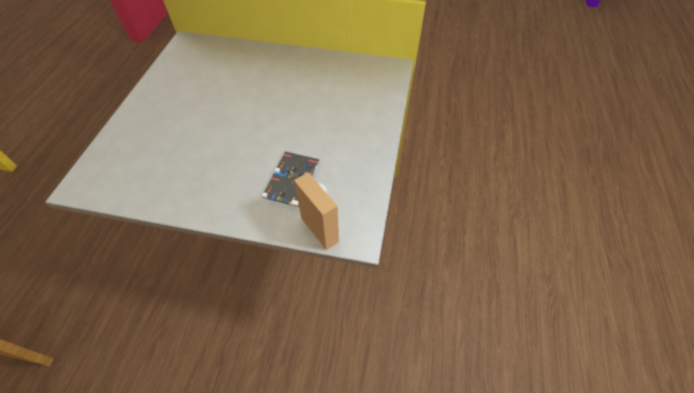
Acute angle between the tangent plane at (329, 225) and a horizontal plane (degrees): 90
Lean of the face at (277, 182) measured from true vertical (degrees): 90
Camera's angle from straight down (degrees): 35
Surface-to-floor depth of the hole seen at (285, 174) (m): 0.005
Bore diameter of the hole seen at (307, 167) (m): 0.024
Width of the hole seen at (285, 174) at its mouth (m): 0.033
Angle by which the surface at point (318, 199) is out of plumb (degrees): 90
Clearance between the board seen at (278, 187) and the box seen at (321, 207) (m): 0.037
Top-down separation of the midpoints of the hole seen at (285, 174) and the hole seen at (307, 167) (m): 0.073
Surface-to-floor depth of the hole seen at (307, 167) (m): 0.005
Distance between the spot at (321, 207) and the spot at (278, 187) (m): 0.294
